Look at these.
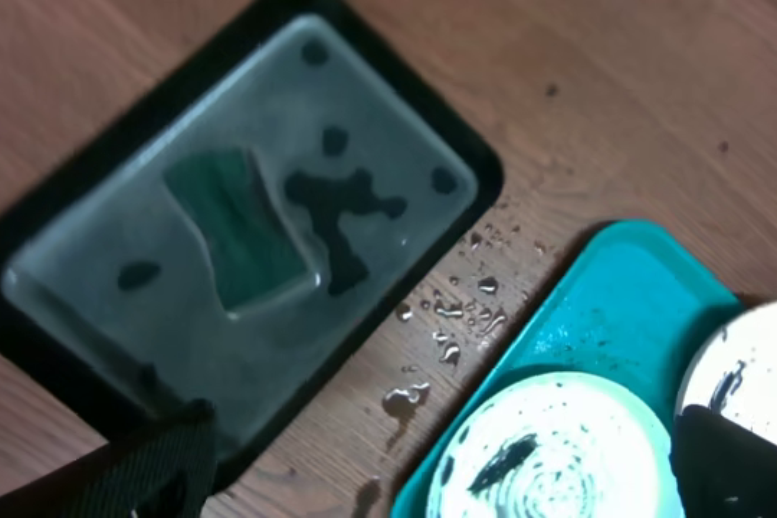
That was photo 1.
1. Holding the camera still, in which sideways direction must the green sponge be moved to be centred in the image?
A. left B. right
B
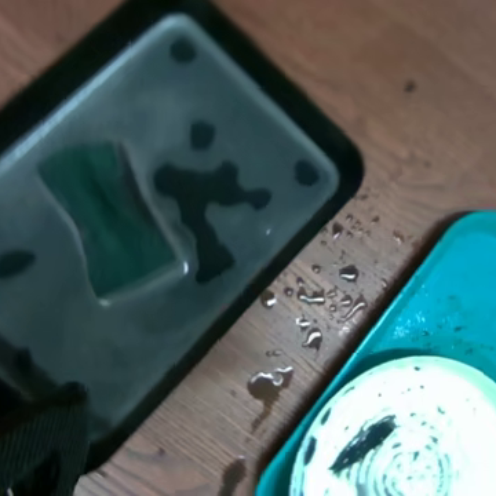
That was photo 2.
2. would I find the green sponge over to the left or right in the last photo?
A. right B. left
B
